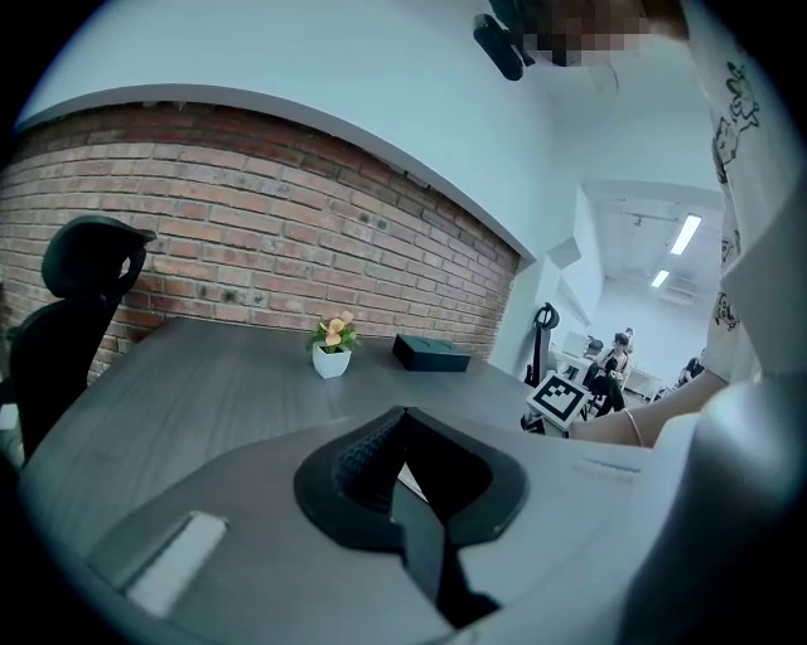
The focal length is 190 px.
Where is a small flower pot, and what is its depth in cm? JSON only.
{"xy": [332, 365], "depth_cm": 40.4}
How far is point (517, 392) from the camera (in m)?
0.589
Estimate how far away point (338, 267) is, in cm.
63.2
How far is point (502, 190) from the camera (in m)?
0.772
